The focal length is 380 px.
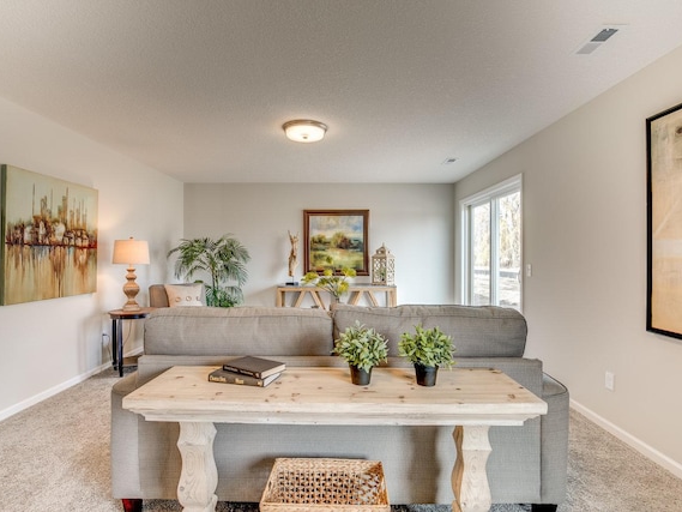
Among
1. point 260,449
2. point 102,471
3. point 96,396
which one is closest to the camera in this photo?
point 260,449

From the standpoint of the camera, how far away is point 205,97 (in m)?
2.63

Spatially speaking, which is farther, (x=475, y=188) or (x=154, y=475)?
(x=475, y=188)

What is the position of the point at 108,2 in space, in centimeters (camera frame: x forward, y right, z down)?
(164, -102, -111)

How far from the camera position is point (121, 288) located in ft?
13.5

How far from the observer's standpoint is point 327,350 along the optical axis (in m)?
1.65

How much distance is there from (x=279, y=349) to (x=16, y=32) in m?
2.02

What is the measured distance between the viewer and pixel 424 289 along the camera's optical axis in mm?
5851

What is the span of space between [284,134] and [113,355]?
2778 millimetres

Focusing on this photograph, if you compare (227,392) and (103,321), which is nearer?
(227,392)

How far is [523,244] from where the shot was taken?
3795 mm

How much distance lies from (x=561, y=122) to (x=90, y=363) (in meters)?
4.68

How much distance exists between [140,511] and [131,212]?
11.4ft

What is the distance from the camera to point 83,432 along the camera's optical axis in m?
2.40

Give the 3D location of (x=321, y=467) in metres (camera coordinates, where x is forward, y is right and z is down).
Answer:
(1.48, -0.08, 0.82)

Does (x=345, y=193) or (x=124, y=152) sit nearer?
(x=124, y=152)

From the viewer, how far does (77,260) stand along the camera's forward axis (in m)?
3.33

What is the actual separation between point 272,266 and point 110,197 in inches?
97.1

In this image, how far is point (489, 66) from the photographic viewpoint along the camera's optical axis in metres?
2.26

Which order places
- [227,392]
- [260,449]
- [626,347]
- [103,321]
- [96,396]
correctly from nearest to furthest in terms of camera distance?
[227,392] → [260,449] → [626,347] → [96,396] → [103,321]

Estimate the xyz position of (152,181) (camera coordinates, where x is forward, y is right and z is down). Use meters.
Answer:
(4.81, -2.41, -0.95)

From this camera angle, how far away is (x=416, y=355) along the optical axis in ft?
4.43

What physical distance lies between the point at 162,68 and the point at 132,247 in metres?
1.96
